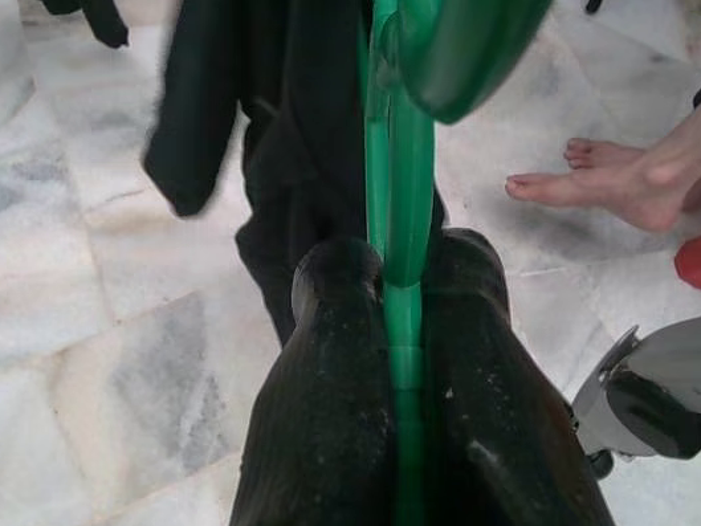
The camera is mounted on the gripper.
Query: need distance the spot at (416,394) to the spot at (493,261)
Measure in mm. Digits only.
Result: 29
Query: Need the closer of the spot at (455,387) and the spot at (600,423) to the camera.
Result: spot at (455,387)
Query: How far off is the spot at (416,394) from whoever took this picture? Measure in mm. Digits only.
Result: 68
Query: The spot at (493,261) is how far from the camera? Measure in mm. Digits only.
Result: 87
